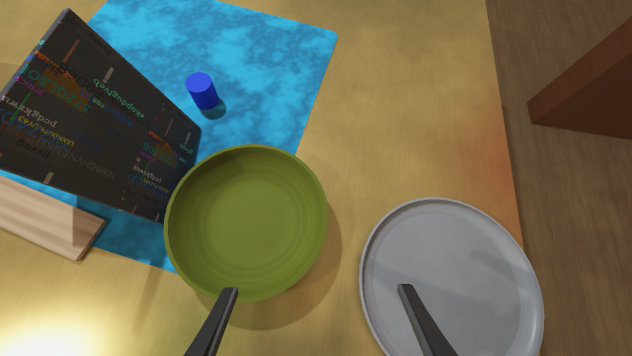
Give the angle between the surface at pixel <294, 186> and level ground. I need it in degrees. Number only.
37
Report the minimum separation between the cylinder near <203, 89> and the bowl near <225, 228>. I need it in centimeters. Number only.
6.6
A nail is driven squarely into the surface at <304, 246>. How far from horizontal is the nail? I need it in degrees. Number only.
47
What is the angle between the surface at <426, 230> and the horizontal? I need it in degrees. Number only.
0
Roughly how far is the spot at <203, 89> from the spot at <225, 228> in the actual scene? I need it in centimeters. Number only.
13.1
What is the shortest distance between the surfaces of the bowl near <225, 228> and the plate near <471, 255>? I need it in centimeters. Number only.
3.7
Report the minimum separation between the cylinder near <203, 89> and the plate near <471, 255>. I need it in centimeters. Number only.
19.7
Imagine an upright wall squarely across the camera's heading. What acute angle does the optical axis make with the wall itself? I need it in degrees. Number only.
23
